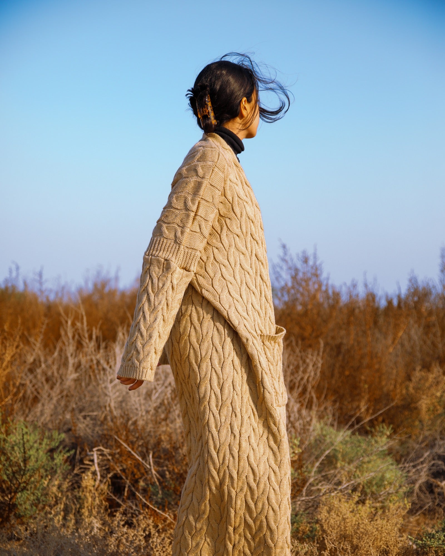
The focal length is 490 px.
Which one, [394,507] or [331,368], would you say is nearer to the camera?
[394,507]

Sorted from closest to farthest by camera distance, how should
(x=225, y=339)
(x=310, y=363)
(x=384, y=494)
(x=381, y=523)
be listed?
(x=225, y=339) < (x=381, y=523) < (x=384, y=494) < (x=310, y=363)

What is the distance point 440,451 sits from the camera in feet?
12.1

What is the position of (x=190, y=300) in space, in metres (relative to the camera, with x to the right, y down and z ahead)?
(-0.10, 0.07, 1.55)

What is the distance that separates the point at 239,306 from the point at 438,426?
340cm

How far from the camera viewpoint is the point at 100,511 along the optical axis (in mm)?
2736

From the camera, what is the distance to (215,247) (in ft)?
5.12

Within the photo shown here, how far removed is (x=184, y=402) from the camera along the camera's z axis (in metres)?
1.59

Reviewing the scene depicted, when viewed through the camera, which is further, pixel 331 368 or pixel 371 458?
pixel 331 368

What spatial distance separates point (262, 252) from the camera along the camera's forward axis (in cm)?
166

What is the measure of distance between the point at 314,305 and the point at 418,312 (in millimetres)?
1871

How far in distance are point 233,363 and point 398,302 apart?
218 inches

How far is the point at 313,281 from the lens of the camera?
539 centimetres

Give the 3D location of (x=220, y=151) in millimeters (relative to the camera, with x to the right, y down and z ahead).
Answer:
(-8, -417, 1597)

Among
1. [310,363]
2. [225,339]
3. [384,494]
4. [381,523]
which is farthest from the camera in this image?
[310,363]

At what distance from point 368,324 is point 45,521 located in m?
3.65

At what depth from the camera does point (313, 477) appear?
9.87 feet

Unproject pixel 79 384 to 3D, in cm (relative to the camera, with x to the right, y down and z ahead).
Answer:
(-119, 89, 404)

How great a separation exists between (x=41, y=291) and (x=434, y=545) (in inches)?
226

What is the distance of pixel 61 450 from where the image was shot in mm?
3170

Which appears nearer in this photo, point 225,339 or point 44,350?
point 225,339

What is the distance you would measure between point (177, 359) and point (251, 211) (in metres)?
0.55

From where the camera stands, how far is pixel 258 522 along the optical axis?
147cm
